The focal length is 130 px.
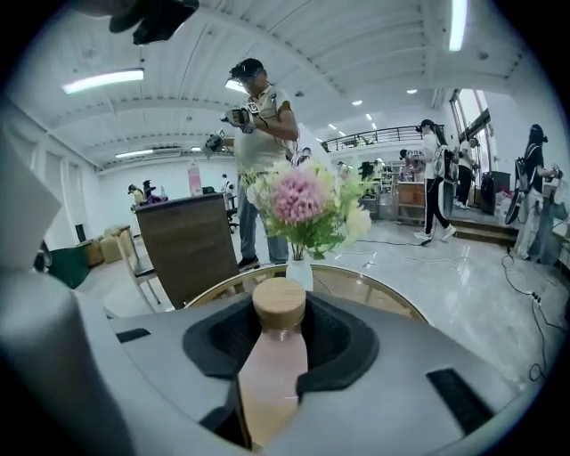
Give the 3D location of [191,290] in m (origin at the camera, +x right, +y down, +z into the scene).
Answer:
(-0.525, 0.374, 0.643)

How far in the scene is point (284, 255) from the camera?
111.8 cm

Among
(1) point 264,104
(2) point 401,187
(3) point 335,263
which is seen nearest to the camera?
(1) point 264,104

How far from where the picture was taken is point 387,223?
205.2 cm

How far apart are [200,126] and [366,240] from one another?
4.57 meters

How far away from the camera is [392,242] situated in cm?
139.0

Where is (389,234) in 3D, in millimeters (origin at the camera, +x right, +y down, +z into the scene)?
(1517, 125, 1623)

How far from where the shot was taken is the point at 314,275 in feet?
1.43

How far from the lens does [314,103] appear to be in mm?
2451

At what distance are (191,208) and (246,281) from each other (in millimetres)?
479

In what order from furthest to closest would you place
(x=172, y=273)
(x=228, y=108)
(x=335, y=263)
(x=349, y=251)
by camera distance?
(x=228, y=108) > (x=349, y=251) > (x=335, y=263) > (x=172, y=273)

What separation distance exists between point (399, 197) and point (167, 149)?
20.241ft

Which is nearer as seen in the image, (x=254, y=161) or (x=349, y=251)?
(x=254, y=161)

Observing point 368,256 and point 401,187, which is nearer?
point 368,256

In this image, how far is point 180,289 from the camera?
0.59 metres

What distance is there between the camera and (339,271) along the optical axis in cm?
41.7

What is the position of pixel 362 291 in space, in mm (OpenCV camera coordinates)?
(231, 193, 339)

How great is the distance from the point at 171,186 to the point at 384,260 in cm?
578.7

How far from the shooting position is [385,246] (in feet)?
4.42

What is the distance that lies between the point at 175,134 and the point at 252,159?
405.5cm

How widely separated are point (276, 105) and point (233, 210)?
2.32 metres

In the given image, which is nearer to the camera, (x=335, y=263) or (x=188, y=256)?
(x=188, y=256)

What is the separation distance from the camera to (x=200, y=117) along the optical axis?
2.40m
